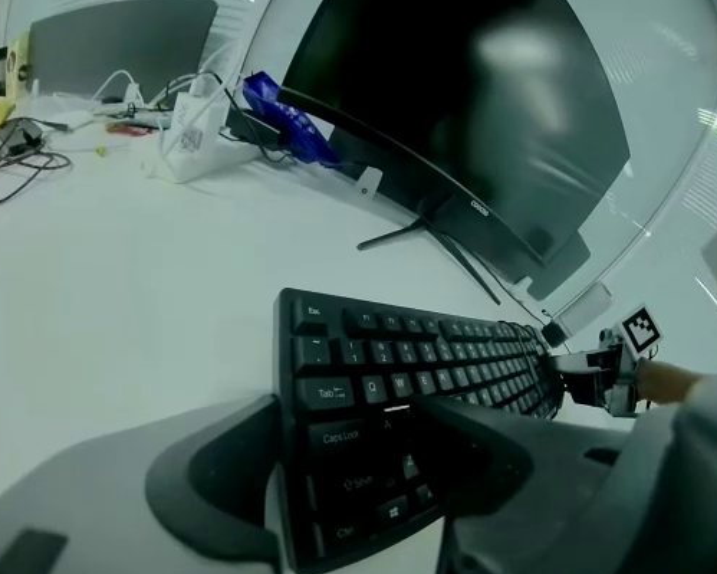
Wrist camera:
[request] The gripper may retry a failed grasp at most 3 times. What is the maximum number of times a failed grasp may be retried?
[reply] 3 times
[request] Which is closer to the camera if you compare the spot at (390, 269) and the spot at (349, 305)? Reply in plain English.
[reply] Depth-wise, of the spot at (390, 269) and the spot at (349, 305), the nearer is the spot at (349, 305).
[request] I'd like the distance from the camera to the spot at (230, 386). Reply in plain English.
[reply] The z-distance from the camera to the spot at (230, 386) is 10.0 centimetres.
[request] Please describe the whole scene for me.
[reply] A gripper with dark fingers is held over the left end of a black computer accessory on a white desk, with a dark monitor standing behind it. Cables, a shiny blue item and a white box-like object sit toward the back left. On the right, an arm reaches in beside another device carrying a printed marker.
[request] Please compare the spot at (548, 253) and the keyboard at (426, 363) and say which is nearer to the camera. Reply in plain English.
[reply] Comparing the spot at (548, 253) and the keyboard at (426, 363), the smaller distance from the camera belongs to the keyboard at (426, 363).
[request] How far from the camera would you say the spot at (316, 156) is? Reply in plain English.
[reply] The estimated depth of the spot at (316, 156) from the camera is 31.1 centimetres.
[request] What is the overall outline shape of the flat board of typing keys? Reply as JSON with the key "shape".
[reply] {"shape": "rectangle"}
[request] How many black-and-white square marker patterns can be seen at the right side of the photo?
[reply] Just one
